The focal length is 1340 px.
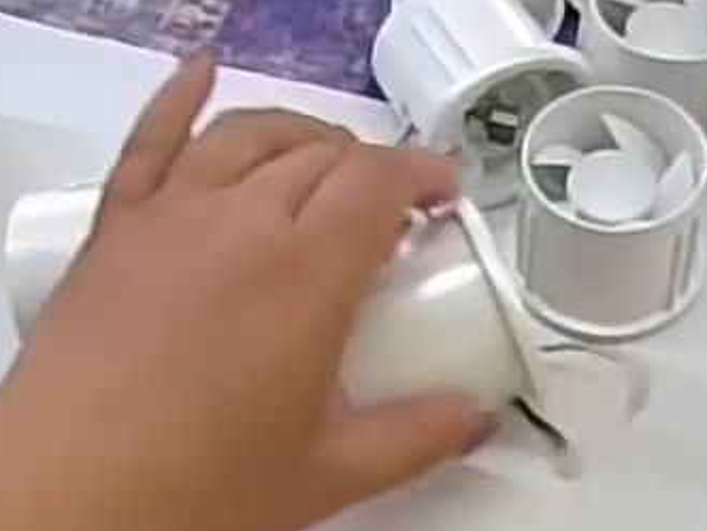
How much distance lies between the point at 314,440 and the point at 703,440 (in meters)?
0.135

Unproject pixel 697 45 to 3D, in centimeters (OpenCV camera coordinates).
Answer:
(10.5, -6.7, 40.8)

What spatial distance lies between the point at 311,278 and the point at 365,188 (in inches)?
1.39

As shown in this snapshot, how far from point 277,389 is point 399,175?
0.067 meters

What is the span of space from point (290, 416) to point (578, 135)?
14.0 cm

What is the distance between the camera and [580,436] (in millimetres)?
387

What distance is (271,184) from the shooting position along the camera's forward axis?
32.1 cm

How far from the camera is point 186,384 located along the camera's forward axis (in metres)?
0.284

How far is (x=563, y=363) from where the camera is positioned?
39.1 centimetres

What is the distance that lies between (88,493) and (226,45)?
226mm

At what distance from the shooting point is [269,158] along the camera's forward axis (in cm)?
33.5

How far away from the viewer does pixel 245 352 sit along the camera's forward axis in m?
0.290

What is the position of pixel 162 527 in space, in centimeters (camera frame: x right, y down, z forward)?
(-4.0, 5.5, 28.5)

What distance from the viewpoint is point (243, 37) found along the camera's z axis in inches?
18.31

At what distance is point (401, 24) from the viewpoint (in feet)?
1.337

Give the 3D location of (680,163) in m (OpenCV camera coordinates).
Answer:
(0.092, -0.029, 0.375)

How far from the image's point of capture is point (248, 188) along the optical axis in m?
0.320
